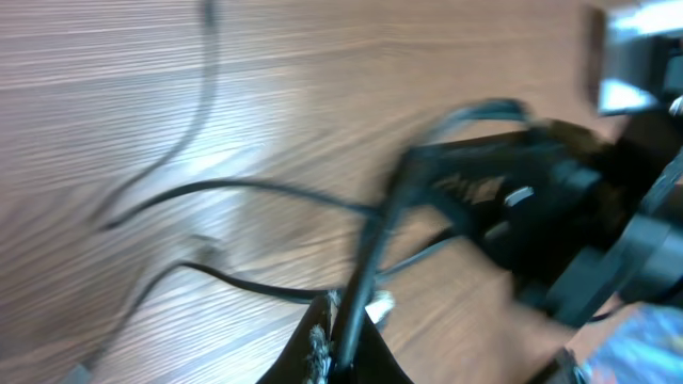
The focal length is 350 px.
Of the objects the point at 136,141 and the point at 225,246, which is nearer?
the point at 136,141

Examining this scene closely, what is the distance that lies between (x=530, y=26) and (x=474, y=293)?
0.500 meters

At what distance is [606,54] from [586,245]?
0.080 metres

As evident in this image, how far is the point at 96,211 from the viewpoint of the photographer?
1.020 ft

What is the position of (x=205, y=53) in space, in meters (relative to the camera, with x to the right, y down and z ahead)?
(-0.144, -0.146, 0.362)

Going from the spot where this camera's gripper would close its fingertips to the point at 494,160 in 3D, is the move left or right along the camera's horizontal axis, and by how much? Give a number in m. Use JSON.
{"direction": "right", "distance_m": 0.075}

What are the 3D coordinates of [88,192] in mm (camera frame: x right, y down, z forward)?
(-229, 0, 309)

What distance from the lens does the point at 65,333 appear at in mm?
296

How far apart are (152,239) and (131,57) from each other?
0.176 metres

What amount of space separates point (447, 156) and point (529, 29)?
24.12 inches

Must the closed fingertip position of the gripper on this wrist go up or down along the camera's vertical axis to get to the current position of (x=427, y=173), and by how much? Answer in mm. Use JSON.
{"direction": "up", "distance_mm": 44}

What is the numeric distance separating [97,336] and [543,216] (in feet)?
1.198

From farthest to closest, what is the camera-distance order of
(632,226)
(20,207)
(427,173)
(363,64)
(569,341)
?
(569,341) > (363,64) > (20,207) > (427,173) > (632,226)

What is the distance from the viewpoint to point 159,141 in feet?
1.109

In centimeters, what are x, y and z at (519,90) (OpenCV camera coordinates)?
(31.4, -18.3, 61.3)

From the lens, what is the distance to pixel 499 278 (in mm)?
568

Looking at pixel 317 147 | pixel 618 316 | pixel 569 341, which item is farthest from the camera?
pixel 618 316

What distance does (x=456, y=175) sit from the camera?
182 millimetres

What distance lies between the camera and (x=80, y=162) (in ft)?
1.007

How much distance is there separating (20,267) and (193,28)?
0.268 m

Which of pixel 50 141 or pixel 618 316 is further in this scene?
pixel 618 316

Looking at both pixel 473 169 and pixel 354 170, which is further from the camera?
pixel 354 170

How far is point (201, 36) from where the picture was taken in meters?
0.360

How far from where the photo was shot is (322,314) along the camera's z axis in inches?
3.16

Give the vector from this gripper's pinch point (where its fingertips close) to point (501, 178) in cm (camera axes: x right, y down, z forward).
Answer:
(7.9, -4.1, 7.6)

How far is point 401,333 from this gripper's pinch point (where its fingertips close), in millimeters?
412

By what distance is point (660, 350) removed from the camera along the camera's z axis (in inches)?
35.14
